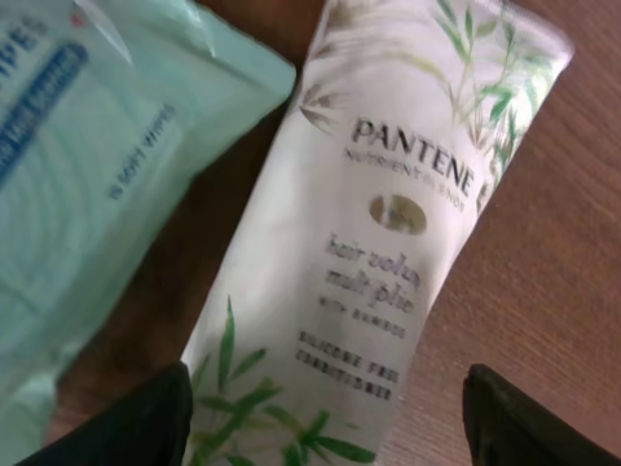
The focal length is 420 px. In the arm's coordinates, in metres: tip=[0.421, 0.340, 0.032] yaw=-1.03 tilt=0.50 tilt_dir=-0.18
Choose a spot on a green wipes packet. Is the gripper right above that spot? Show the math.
Green wipes packet: pixel (87, 96)
Spot straight below the gripper: (325, 385)
Gap right in the picture ~ -0.046 m
Gap up in the picture ~ 0.059 m
Picture right, in the arm's axes = (cos(yaw), sin(yaw)) = (cos(-1.03), sin(-1.03)) = (0.515, -0.857)
Picture up, in the arm's axes = (-sin(yaw), cos(yaw)) = (0.857, 0.515)
Move = gap right * picture right + gap up * picture up = -0.046 * (0.515, -0.857) + 0.059 * (0.857, 0.515) = (0.027, 0.070) m
New position = tip + move = (0.421, 0.340) + (0.027, 0.070) = (0.448, 0.410) m
Distance to move = sqrt(0.027**2 + 0.070**2) = 0.075 m
Lined up (within 0.02 m)? 0.075 >= 0.02, so no
